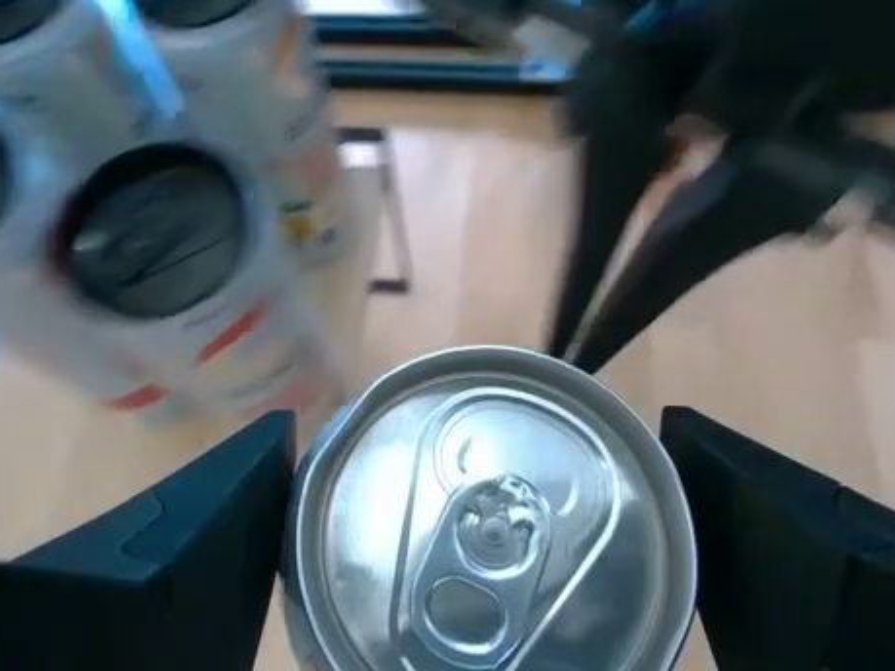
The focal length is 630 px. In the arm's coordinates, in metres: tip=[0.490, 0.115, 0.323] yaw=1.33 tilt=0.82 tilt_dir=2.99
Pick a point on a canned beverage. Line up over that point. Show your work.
Canned beverage: at (494, 506)
Where the gripper would land: (457, 436)
Error right in the picture ≈ 0.005 m
Error up in the picture ≈ -0.015 m
Picture right, in the arm's axes = (cos(yaw), sin(yaw)) = (cos(1.33), sin(1.33)) = (0.238, 0.971)
Picture up, in the arm's axes = (-sin(yaw), cos(yaw)) = (-0.971, 0.238)
Move = error right × picture right + error up × picture up = 0.005 × (0.238, 0.971) + (-0.015) × (-0.971, 0.238) = (0.016, 0.001) m
Target = tip + move = (0.490, 0.115) + (0.016, 0.001) = (0.506, 0.116) m
Length of the move = √(0.016² + 0.001²) = 0.016 m
Lined up to begin with (within 0.02 m)? 0.016 < 0.02, so yes
